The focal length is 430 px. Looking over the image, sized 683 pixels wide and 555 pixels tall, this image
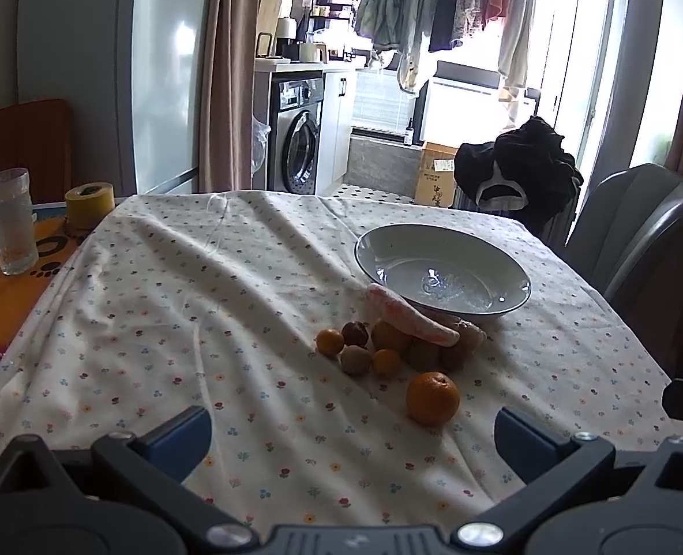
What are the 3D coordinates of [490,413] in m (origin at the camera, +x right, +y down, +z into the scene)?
(0.121, 0.110, 0.322)

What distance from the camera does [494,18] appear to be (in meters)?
1.797

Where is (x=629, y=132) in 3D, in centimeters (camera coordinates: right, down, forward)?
(94.0, -49.7, 112.6)

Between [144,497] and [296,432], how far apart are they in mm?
237

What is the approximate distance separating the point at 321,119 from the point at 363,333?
2.083 meters

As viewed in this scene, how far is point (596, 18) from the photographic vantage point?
134.3 cm

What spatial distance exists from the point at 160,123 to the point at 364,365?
103.0 cm

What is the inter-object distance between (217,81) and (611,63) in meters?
1.413

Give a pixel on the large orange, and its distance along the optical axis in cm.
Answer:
(432, 398), 29.9 cm

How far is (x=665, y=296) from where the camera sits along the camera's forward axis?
105.6 centimetres

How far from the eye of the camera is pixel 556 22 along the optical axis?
1715 millimetres

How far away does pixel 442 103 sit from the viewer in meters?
2.691

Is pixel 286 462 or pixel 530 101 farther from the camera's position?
pixel 530 101

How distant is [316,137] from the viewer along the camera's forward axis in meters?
2.230

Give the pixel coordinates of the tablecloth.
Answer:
[199, 292]

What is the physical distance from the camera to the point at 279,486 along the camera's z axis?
25.0 centimetres

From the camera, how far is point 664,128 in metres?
0.979

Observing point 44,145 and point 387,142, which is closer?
point 44,145

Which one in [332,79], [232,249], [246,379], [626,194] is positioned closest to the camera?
[246,379]
